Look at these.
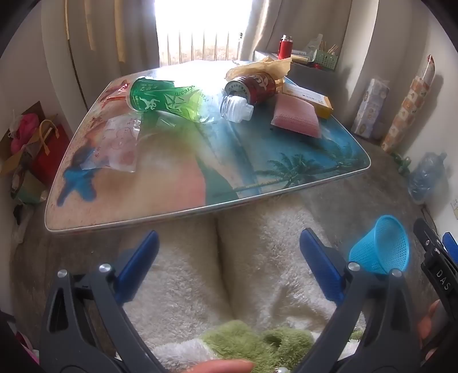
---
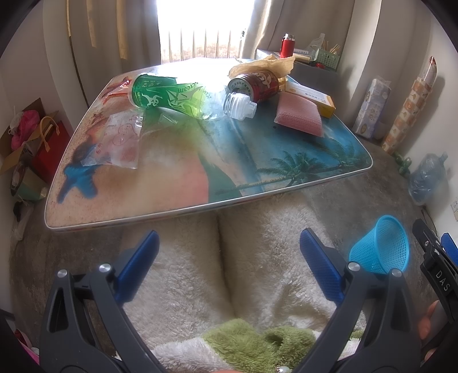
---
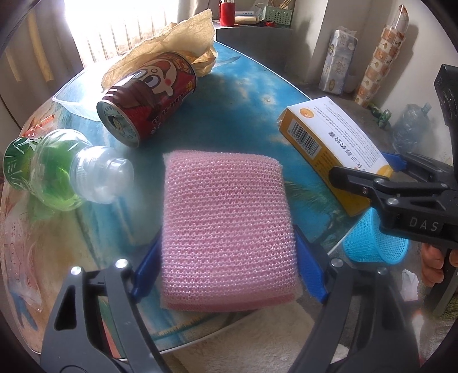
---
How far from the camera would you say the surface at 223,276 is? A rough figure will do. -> 8cm
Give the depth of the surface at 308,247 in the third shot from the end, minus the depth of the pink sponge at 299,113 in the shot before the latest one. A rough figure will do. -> -17cm
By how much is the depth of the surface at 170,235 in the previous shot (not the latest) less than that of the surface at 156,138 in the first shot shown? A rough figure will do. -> 7cm
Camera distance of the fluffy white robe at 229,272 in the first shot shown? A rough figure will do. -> 22cm
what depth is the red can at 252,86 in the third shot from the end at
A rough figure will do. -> 27cm
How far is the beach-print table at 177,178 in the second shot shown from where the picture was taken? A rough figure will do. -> 21cm
